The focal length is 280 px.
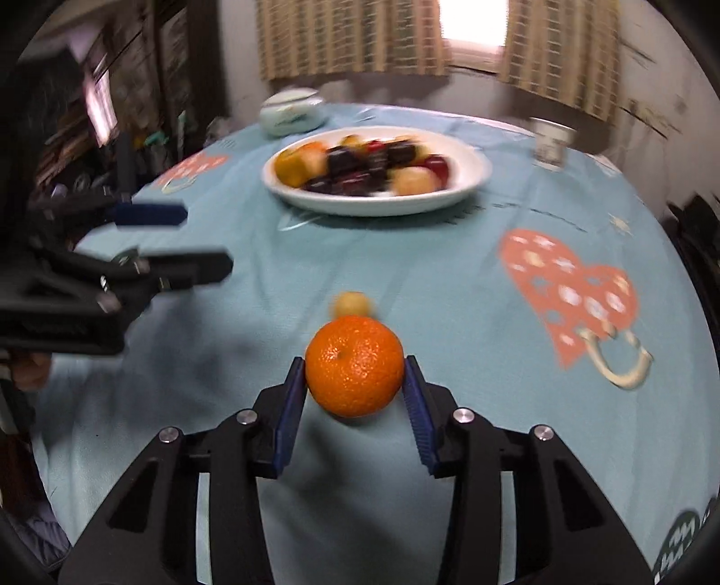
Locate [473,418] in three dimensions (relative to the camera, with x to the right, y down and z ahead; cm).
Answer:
(3.5, 3.7, 7.2)

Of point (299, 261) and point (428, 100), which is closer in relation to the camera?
point (299, 261)

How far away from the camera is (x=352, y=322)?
119 millimetres

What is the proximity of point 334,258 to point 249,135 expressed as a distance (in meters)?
0.472

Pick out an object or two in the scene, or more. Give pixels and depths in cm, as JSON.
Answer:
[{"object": "orange", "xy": [354, 366], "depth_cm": 10.5}]

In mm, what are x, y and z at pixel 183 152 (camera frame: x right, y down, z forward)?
(-1128, -919, 1371)

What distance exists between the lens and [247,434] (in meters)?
0.067

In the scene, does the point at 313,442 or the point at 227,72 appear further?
the point at 227,72

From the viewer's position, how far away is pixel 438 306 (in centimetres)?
17.6

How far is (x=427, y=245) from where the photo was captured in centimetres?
21.5

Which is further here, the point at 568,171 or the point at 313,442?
the point at 568,171

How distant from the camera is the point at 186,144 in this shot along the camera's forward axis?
4.330 feet

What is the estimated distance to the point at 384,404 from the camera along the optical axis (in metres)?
0.106

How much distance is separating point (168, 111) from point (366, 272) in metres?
2.006

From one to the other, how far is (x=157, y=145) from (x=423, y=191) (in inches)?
77.78

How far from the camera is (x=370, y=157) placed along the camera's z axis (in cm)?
28.6

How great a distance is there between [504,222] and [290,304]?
20.9 centimetres

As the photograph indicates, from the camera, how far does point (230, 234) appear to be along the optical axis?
0.248m
